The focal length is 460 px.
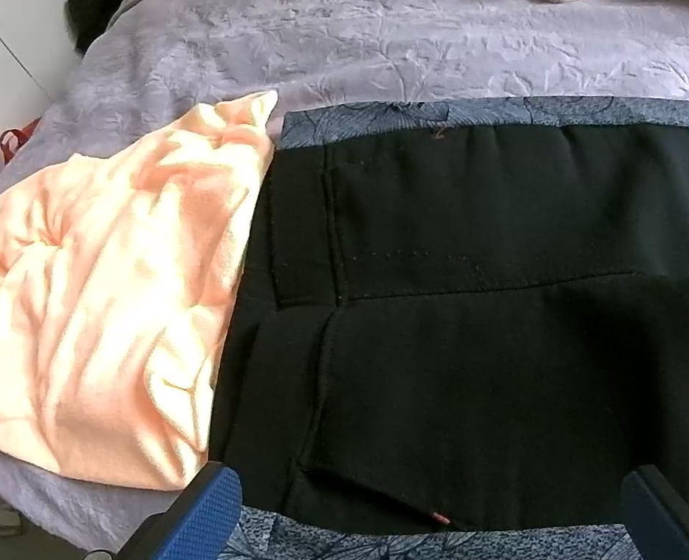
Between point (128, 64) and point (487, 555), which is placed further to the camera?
point (128, 64)

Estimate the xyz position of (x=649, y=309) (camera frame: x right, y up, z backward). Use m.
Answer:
(0.166, -0.012, -0.210)

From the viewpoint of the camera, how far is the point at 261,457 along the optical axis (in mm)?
246

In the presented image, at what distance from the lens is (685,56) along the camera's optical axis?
32.7 centimetres

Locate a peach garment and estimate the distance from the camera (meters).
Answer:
(85, 311), 0.341 meters

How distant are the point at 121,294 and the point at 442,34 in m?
0.375

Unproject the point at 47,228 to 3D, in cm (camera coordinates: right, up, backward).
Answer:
(-32.7, 6.5, -42.2)

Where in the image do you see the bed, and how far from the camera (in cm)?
[351,45], 43.3 cm

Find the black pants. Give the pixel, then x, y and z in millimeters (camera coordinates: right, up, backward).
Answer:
(572, 348), at (124, -36, -226)

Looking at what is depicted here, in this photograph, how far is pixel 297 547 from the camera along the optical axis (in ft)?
0.705

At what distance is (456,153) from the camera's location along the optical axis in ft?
1.031

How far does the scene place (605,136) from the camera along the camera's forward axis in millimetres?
294

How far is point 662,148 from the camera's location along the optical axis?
10.90 inches

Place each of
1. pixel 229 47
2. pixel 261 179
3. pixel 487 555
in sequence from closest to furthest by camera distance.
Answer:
pixel 487 555, pixel 261 179, pixel 229 47

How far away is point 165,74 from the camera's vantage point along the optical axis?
20.60 inches

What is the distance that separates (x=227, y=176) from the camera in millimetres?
353

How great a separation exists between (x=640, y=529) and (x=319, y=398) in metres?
0.194

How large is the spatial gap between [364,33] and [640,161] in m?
0.308

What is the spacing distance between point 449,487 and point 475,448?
0.025 meters

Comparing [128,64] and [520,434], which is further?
[128,64]
